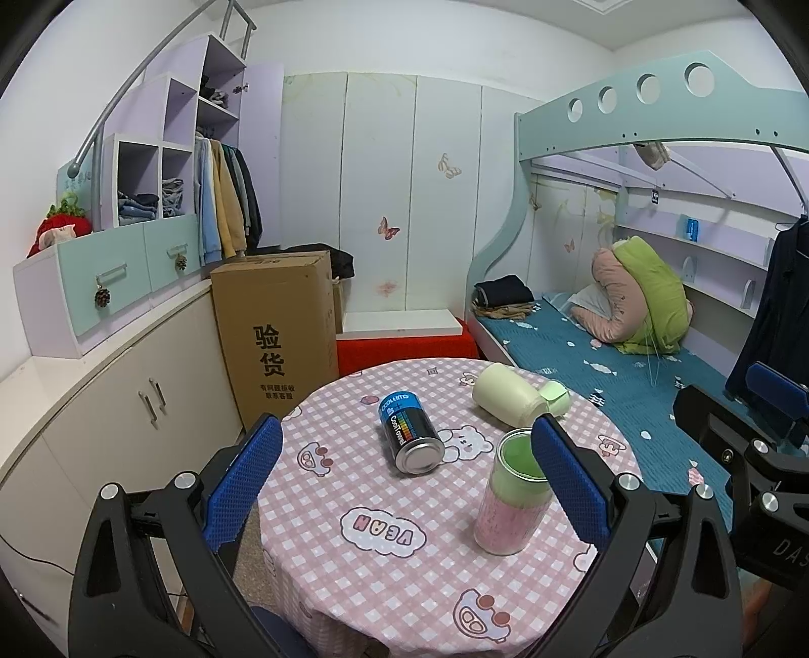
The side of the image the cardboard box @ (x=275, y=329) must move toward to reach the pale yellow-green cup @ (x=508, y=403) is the right.
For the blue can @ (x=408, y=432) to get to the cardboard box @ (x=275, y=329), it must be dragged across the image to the left.
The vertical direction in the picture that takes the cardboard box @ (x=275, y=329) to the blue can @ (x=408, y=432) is down.
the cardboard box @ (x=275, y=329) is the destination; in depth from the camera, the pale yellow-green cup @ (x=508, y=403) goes farther
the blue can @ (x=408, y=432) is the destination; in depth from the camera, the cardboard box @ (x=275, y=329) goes closer
